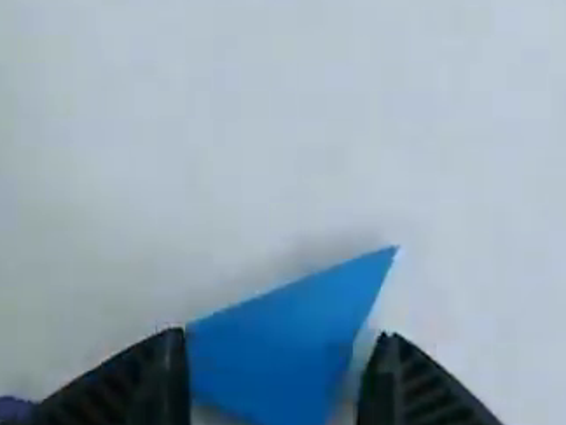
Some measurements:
The camera depth at the surface at (275, 285) is 13.1 cm.
Straight-line distance, the surface at (315, 222) to the surface at (27, 9): 6.6 cm.
As far as I can tell, the surface at (315, 222) is 13.3 cm from the camera.
From the viewpoint of this photo, the surface at (27, 9) is 14.3 cm away.
The estimated depth of the surface at (496, 212) from the camera is 13.2 cm.
The distance between the lens and the surface at (271, 214) is 13.3 cm.
The camera is separated from the surface at (98, 67) by 14.0 cm.
